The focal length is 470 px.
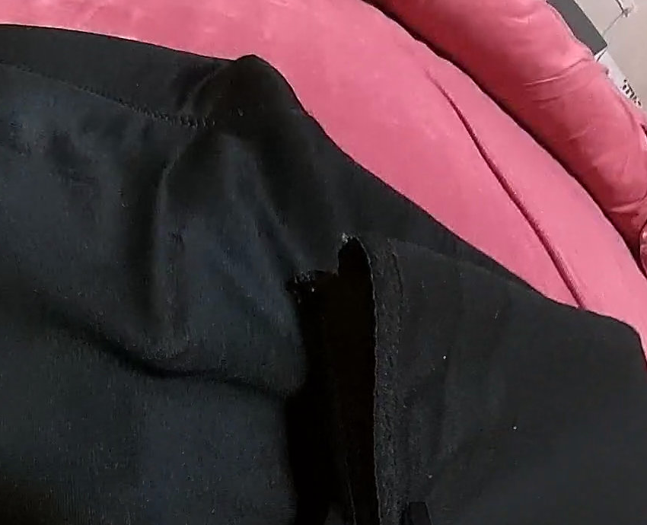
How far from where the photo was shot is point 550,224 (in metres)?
0.459

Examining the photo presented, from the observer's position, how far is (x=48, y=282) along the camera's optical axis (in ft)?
0.340

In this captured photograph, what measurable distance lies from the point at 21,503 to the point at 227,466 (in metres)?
0.054

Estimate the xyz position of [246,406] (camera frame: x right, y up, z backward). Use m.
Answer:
(-0.022, -0.039, -0.123)

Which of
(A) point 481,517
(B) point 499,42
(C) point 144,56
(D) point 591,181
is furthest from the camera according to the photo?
(D) point 591,181

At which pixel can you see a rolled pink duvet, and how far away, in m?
(508, 35), 0.604 m

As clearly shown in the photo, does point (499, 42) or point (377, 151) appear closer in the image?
point (377, 151)

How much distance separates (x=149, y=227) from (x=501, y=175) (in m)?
0.376

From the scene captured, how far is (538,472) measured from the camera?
154 mm

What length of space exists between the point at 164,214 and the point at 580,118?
2.542 ft

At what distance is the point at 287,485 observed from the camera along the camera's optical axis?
11.5 centimetres

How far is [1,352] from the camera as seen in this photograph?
0.090 m

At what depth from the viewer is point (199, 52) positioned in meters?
0.239

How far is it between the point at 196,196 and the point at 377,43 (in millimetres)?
377

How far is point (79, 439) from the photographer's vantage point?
0.297 feet

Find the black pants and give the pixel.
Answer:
(43, 354)

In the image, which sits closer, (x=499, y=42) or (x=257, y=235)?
(x=257, y=235)

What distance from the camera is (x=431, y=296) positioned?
14.9cm

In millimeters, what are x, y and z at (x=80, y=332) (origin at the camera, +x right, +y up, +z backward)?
(-60, -13, -104)
